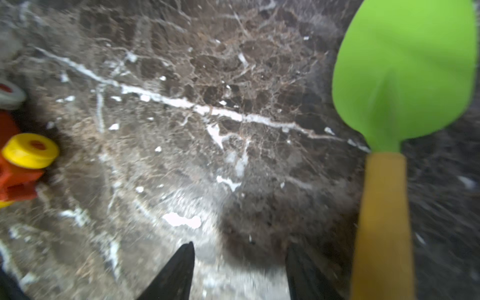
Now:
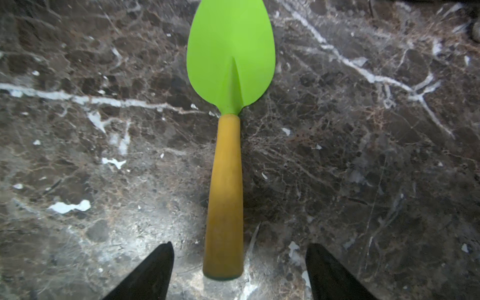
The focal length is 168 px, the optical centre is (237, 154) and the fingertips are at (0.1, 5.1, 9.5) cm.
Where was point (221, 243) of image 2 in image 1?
out of view
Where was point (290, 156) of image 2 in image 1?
[467, 219]
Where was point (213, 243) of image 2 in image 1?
out of view
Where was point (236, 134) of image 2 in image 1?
[404, 182]
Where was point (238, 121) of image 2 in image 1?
[405, 164]
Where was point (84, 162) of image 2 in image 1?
[199, 177]
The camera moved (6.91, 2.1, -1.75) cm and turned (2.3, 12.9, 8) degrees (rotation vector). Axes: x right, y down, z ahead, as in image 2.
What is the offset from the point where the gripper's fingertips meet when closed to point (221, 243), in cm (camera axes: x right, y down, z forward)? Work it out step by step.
Match in image 1: out of view, so can't triangulate
Estimated depth ~ 10.1 cm
Right of the camera ~ -0.9 cm
Down from the camera ~ 5.0 cm
From the fingertips = (right, down, depth) - fingertips = (-0.9, 5.0, 10.1) - (0.1, 5.1, 9.5) = (-1.0, -0.1, 0.6) cm
Between the fingers? maybe
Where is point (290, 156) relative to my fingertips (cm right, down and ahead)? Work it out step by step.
Match in image 1: (467, 219)
Lens distortion: small
Corrected for the turn = (467, 219) rotated by (-2.3, -12.9, -8) degrees = (390, 188)
Parallax in x = 390 - 290 = 100 px
Pixels from centre = 390 - 237 = 153 px
Depth = (focal length * move right - pixels from centre * move ahead) / parallax = (168 * 6.91 - 153 * (-1.75)) / 100 = (1160.88 - (-267.75)) / 100 = 1428.63 / 100 = 14.3 cm
Right of the camera = (x - centre x) * depth / focal length = (290 - 237) * 14.3 / 168 = 4.5 cm
Down from the camera = (y - centre y) * depth / focal length = (156 - 154) * 14.3 / 168 = 0.2 cm
From the fingertips = (right, down, depth) - fingertips = (4.5, 0.2, 14.3) - (0.1, 5.1, 9.5) = (4.4, -4.9, 4.8) cm
Between the fingers? no
